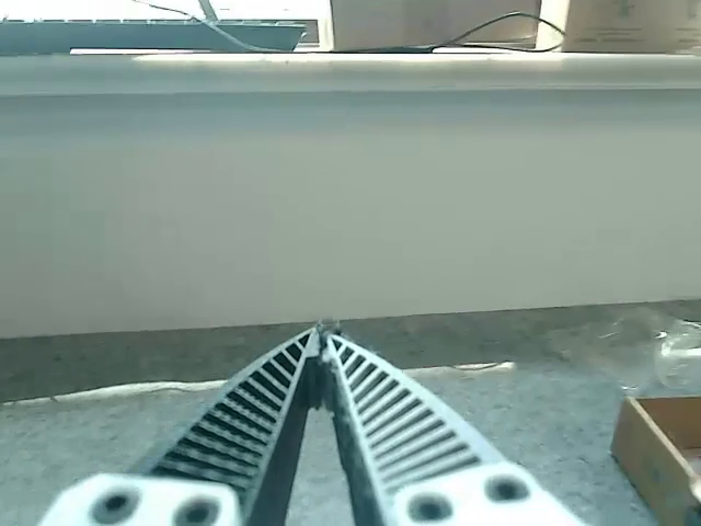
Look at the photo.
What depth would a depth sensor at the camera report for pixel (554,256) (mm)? 541 mm
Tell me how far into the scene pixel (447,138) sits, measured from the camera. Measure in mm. 477 mm
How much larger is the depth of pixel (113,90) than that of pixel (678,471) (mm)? 116 mm
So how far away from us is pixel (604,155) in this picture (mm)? 502 mm
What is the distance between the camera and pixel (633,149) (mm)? 502 mm
